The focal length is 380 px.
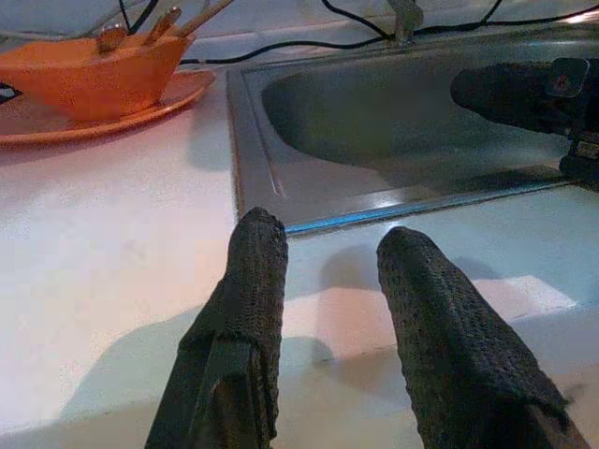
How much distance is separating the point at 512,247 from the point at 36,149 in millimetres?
352

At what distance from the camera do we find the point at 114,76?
1.028 ft

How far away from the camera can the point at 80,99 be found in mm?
322

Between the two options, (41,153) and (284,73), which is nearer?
(41,153)

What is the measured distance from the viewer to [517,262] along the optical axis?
0.487 feet

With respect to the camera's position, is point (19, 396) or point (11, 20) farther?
point (11, 20)

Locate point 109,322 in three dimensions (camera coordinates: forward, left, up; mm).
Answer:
(141, 72, -36)

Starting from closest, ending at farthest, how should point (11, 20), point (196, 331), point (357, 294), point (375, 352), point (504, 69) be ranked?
point (196, 331) < point (375, 352) < point (357, 294) < point (504, 69) < point (11, 20)

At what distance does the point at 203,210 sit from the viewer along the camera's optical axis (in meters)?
0.203

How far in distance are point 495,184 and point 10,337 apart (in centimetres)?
21.8

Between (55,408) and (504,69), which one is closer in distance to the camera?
(55,408)

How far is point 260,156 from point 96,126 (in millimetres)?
182

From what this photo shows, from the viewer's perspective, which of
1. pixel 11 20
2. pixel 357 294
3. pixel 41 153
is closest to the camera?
pixel 357 294

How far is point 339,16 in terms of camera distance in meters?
0.564

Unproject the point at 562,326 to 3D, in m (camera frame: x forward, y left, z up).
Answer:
(0.125, -0.087, -0.033)

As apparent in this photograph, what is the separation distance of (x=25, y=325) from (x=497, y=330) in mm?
161

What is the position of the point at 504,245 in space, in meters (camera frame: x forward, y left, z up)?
(0.158, -0.085, -0.008)

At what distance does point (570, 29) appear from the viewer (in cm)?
56.3

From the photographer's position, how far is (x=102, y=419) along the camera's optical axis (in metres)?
0.113

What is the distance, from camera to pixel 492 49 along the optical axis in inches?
21.13

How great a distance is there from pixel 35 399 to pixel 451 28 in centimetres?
69.6

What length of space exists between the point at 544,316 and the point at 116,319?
152 mm

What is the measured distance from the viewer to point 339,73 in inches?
20.29
